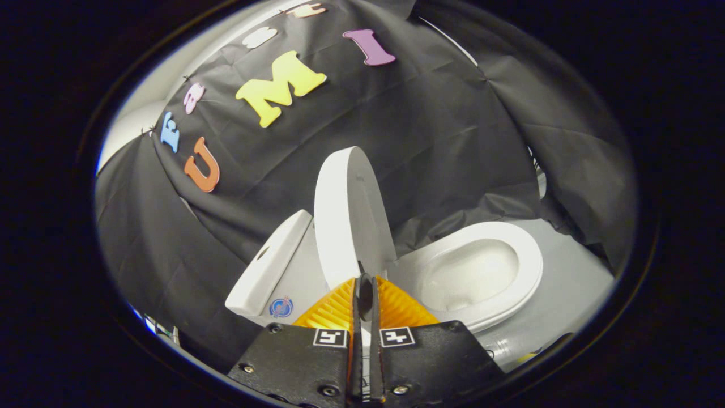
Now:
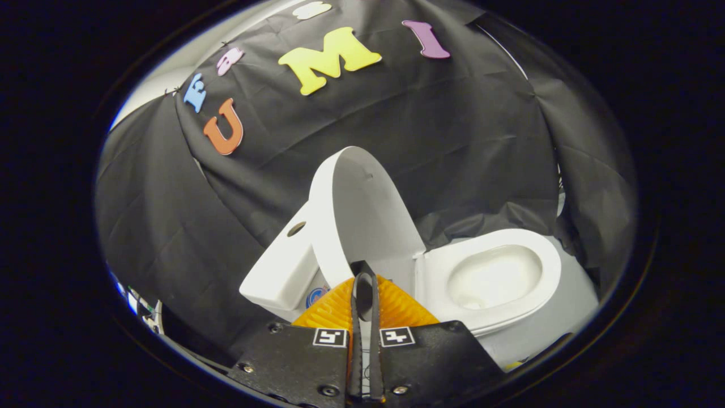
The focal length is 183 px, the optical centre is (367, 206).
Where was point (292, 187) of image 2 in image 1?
[272, 216]
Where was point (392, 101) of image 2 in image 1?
[345, 118]
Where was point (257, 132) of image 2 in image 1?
[232, 168]
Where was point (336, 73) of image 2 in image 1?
[288, 101]
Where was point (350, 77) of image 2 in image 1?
[302, 103]
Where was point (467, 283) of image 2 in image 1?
[440, 286]
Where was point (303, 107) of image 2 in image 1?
[266, 138]
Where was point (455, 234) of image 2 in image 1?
[438, 234]
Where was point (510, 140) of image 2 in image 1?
[474, 132]
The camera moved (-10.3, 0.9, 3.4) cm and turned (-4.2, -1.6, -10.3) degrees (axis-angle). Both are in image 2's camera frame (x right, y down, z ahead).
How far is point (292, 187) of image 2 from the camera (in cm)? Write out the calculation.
Match in image 1: (272, 216)
Lens distortion: too large to triangulate
Depth ~ 93.4 cm
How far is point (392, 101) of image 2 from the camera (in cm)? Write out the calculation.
Match in image 1: (345, 118)
Lens distortion: too large to triangulate
Depth ~ 67.6 cm
